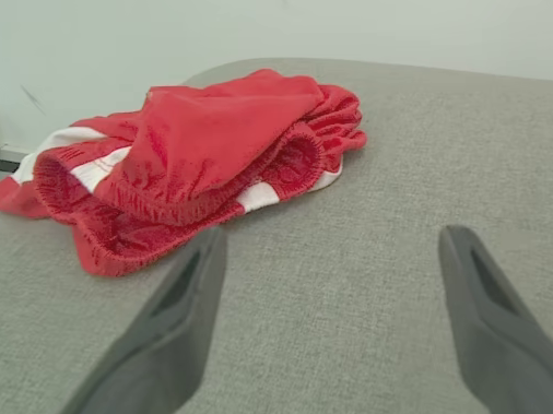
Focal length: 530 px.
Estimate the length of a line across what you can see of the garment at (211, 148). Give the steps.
Actual size ≈ 18.9 cm
Edges: (54, 218), (346, 90)
Apparent size = √((346 − 54)² + (218 − 90)²) = 319 px
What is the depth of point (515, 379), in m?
0.076
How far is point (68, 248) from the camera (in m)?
0.289
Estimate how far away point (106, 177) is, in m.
0.264
